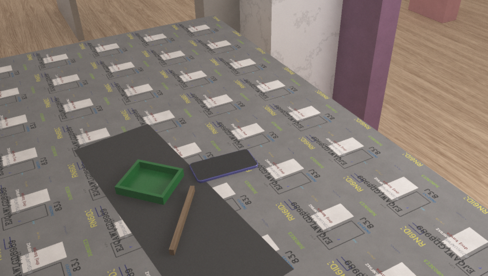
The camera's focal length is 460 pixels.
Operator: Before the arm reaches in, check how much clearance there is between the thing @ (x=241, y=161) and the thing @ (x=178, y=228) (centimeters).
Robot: 2.9 cm
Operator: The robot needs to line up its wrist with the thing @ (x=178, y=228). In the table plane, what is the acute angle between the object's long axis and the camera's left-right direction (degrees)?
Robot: 83°
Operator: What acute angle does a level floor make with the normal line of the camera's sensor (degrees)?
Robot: 35°
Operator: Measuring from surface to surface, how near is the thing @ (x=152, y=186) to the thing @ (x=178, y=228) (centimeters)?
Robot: 3.8 cm
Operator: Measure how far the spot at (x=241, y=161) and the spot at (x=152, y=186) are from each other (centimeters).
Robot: 22.5 cm
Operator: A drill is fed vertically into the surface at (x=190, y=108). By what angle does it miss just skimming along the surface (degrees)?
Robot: 90°
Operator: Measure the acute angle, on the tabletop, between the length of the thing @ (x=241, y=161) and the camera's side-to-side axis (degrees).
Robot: 23°
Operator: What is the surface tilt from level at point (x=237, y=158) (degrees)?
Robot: 0°
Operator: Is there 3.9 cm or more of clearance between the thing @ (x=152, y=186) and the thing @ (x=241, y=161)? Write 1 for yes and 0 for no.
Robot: 0
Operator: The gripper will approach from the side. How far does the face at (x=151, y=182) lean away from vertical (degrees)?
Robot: 90°
